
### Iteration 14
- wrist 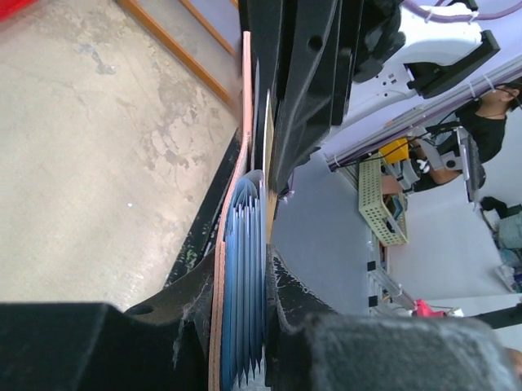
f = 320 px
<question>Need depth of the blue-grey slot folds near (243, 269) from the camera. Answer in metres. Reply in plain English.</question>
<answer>Seen from the camera, the blue-grey slot folds near (243, 269) lie at a depth of 0.099 m.</answer>

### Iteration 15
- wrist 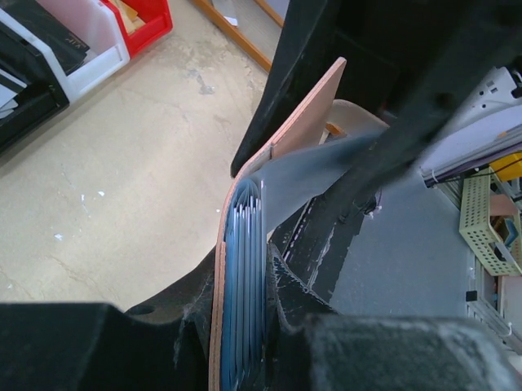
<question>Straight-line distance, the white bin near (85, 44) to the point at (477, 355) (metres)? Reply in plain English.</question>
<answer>The distance from the white bin near (85, 44) to the point at (477, 355) is 0.541 m.</answer>
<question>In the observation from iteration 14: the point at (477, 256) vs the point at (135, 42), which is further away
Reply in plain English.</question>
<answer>Out of the point at (477, 256) and the point at (135, 42), the one further from the camera is the point at (477, 256).</answer>

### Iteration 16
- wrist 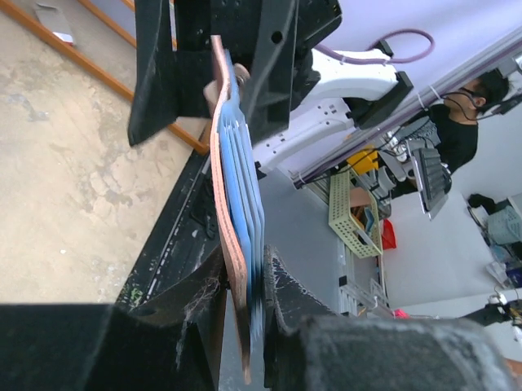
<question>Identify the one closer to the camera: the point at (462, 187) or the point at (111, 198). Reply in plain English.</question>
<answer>In this photo, of the point at (462, 187) and the point at (111, 198), the one closer to the camera is the point at (111, 198).</answer>

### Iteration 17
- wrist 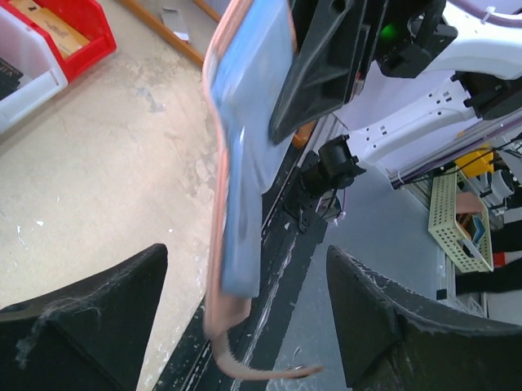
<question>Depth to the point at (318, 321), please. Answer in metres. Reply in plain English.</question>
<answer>The point at (318, 321) lies at roughly 0.566 m from the camera.</answer>

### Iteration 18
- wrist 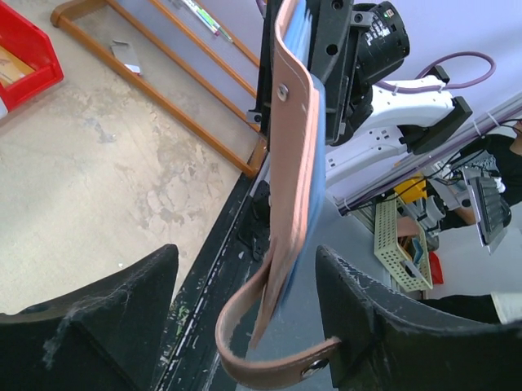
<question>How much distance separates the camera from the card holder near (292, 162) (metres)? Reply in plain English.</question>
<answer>The card holder near (292, 162) appears at a camera distance of 0.120 m.</answer>
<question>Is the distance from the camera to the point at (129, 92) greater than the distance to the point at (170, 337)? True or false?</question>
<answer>True.</answer>
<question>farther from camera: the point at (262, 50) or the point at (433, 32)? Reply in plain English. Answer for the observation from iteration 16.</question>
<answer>Between the point at (433, 32) and the point at (262, 50), the one that lies farther from the camera is the point at (433, 32).</answer>
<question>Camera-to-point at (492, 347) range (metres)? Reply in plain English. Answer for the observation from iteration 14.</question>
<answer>From where the picture was taken, the point at (492, 347) is about 0.033 m away.</answer>
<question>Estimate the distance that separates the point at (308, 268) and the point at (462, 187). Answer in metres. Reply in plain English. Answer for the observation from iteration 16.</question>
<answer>The point at (308, 268) and the point at (462, 187) sit about 2.968 m from each other.</answer>
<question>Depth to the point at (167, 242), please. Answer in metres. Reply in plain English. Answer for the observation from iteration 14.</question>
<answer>Looking through the camera, the point at (167, 242) is about 0.463 m away.</answer>
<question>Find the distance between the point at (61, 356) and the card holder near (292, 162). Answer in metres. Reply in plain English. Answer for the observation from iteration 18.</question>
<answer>In the real scene, the point at (61, 356) and the card holder near (292, 162) are separated by 0.090 m, point to point.</answer>
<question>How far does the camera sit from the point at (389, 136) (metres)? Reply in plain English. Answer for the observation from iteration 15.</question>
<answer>The point at (389, 136) appears at a camera distance of 0.135 m.</answer>
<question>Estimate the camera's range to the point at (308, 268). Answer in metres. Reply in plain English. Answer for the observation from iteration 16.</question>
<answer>Looking through the camera, the point at (308, 268) is about 0.850 m away.</answer>
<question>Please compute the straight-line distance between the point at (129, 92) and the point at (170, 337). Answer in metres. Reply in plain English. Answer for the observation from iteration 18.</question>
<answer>The point at (129, 92) and the point at (170, 337) are 0.474 m apart.</answer>
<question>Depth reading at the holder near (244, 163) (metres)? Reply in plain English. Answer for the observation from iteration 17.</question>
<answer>The z-distance from the camera to the holder near (244, 163) is 0.125 m.</answer>
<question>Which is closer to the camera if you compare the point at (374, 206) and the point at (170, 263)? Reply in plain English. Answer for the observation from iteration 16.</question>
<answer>Depth-wise, of the point at (374, 206) and the point at (170, 263), the nearer is the point at (170, 263).</answer>
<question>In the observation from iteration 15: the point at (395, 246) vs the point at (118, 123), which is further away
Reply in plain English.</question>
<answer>From the camera's viewpoint, the farther of the point at (395, 246) and the point at (118, 123) is the point at (395, 246).</answer>
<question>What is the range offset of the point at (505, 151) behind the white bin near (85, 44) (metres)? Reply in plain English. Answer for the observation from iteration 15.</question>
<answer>How much farther the point at (505, 151) is than the white bin near (85, 44) from the camera: 0.334 m.</answer>
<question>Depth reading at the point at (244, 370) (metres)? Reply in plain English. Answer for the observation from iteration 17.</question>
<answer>Seen from the camera, the point at (244, 370) lies at a depth of 0.449 m.</answer>
